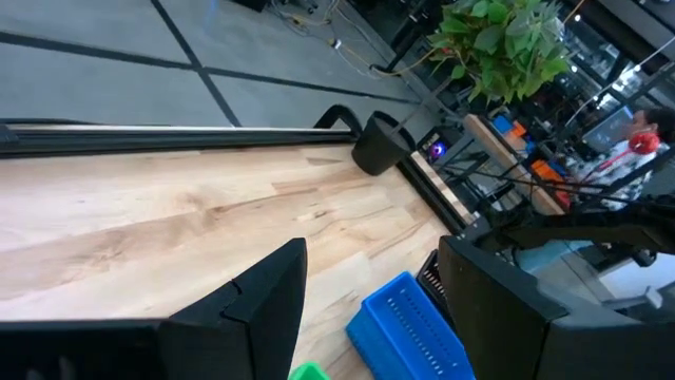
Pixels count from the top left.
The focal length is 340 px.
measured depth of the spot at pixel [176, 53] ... 2064mm.
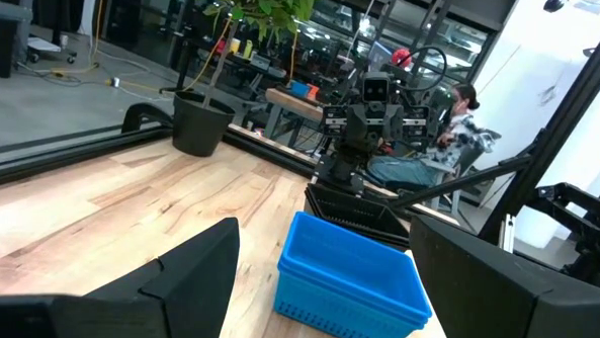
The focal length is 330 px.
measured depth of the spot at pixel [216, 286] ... 82mm.
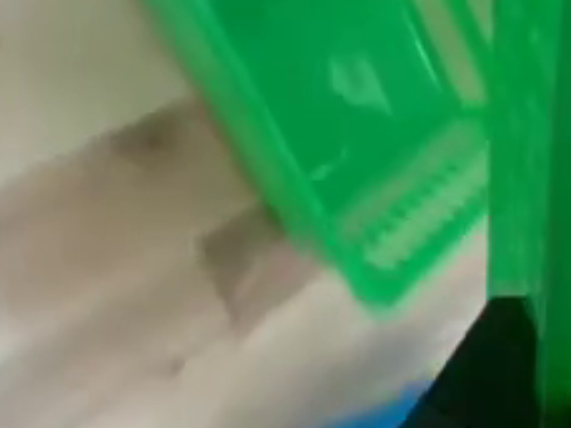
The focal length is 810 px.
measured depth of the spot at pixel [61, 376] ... 264mm.
